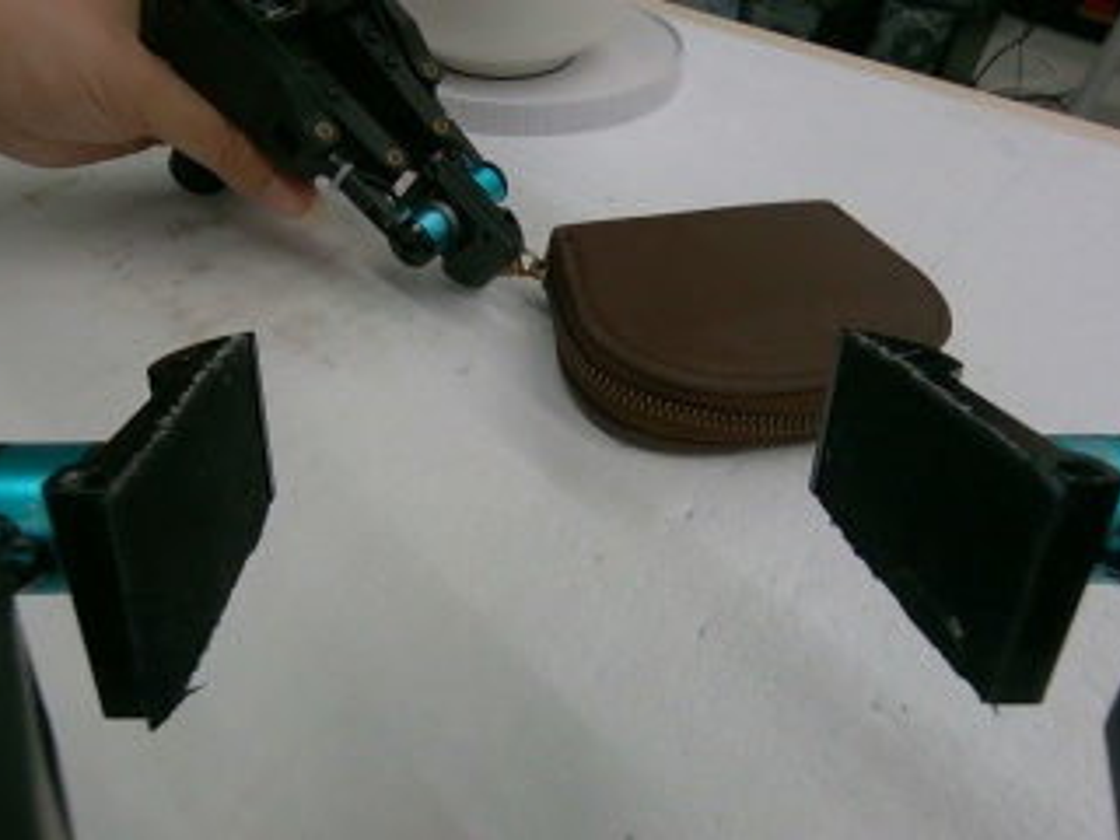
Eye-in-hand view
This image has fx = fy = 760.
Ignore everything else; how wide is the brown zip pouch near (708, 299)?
10.6 centimeters
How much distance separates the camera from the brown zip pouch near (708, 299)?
21.0 centimeters
